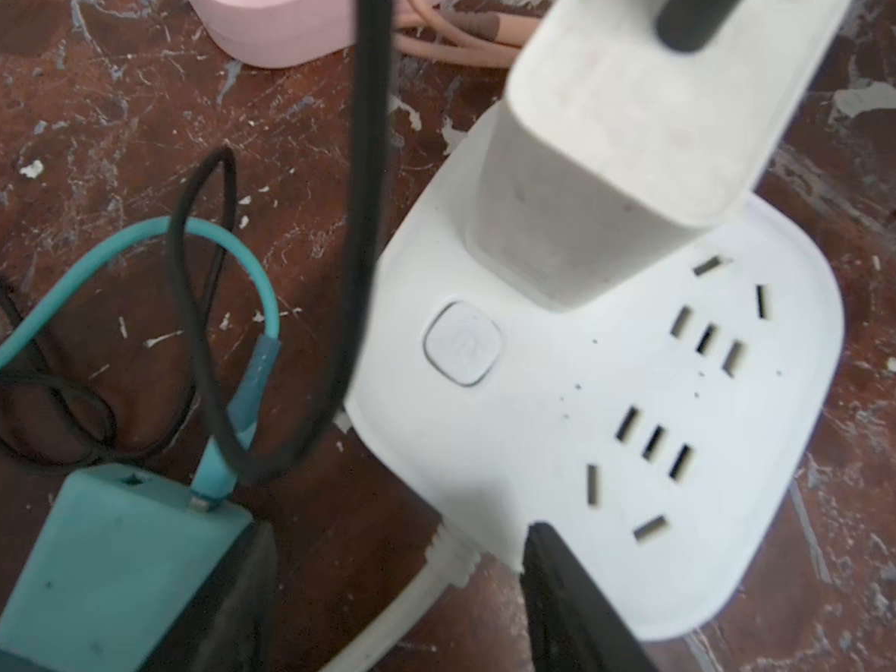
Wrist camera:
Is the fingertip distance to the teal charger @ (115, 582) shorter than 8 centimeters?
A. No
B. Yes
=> B. Yes
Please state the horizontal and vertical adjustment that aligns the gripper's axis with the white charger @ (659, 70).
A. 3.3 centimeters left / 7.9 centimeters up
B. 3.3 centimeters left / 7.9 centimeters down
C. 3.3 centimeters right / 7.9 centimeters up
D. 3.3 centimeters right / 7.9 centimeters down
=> C. 3.3 centimeters right / 7.9 centimeters up
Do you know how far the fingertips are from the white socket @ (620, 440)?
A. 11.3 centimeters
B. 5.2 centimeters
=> B. 5.2 centimeters
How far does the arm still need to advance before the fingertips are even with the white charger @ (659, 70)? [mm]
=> 5 millimeters
